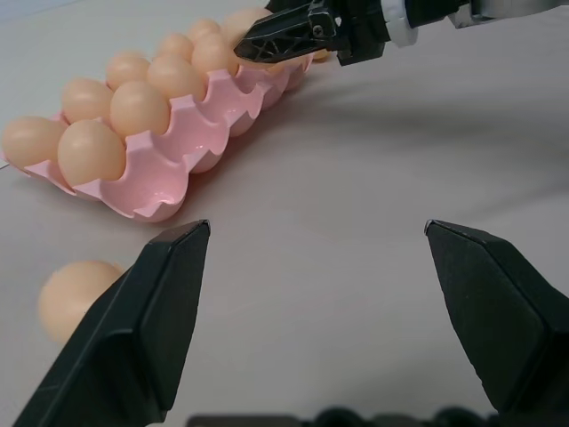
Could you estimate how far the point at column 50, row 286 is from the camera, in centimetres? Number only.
15.6

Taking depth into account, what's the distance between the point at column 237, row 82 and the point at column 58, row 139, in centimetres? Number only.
13.3

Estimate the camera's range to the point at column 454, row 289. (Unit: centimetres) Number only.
8.9

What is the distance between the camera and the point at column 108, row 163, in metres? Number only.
0.211

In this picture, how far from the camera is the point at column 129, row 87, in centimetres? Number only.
23.6

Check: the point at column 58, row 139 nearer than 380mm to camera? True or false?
true

